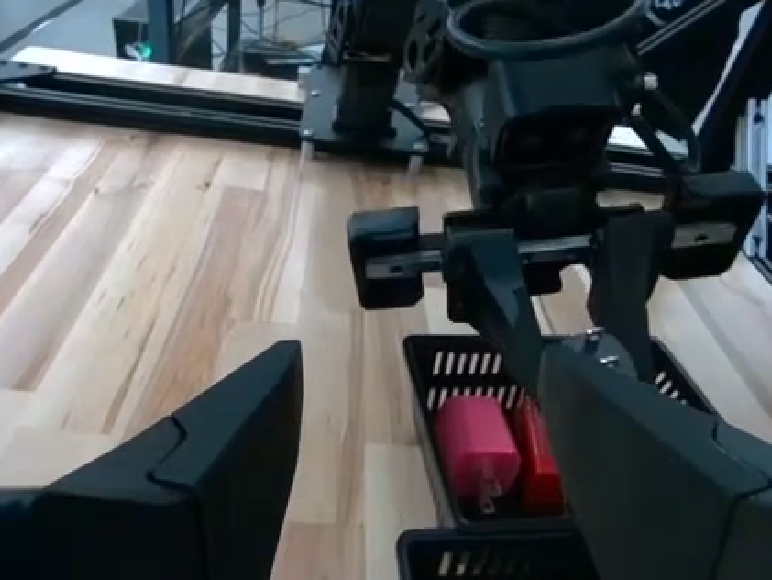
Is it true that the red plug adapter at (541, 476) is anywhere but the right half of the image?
no
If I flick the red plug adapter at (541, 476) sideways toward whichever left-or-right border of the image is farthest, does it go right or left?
left
